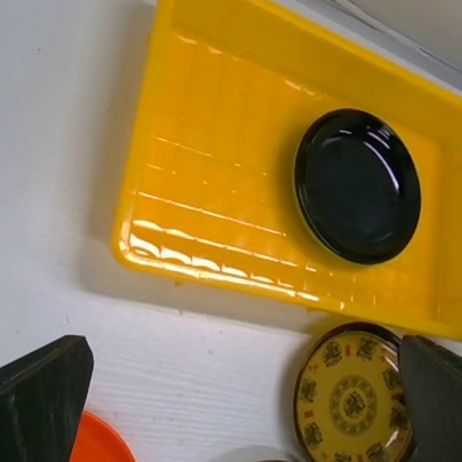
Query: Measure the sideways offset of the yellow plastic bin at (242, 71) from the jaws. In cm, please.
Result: 1.2 cm to the left, roughly.
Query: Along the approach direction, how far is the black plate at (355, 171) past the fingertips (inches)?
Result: 12.7 in forward.
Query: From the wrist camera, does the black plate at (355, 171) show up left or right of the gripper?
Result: Confirmed: right.
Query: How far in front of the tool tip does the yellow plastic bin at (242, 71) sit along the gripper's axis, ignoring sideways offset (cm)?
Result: About 37.1 cm.
